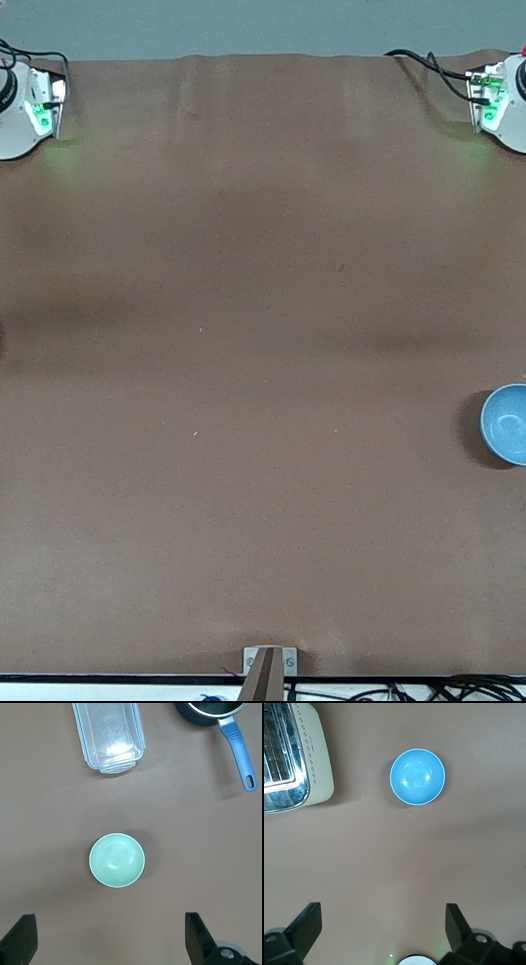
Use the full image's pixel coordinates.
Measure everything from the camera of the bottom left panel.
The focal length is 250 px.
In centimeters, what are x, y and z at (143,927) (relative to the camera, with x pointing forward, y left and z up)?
(68.5, -3.3, -25.0)

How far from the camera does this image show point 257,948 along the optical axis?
702mm

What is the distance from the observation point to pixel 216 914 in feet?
2.25

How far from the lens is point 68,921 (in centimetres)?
67.7

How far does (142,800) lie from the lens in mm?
638

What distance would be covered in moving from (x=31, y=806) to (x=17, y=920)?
30.8 centimetres

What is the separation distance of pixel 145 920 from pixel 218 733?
0.52 m

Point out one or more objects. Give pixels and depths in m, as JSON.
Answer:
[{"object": "green bowl", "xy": [117, 860], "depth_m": 0.645}]

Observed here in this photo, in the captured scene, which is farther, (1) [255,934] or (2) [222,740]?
(1) [255,934]

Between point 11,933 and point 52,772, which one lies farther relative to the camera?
point 52,772

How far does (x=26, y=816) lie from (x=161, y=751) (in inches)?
14.89

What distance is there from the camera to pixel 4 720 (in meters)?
0.60

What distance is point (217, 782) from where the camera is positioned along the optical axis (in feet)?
2.09

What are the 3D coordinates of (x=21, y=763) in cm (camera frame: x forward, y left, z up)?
(61.6, 27.4, 17.5)

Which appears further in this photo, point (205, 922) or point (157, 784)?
point (205, 922)

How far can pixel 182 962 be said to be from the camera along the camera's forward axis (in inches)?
27.67

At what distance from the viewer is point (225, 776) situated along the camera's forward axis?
63.5cm

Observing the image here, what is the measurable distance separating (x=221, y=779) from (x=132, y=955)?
0.53 meters
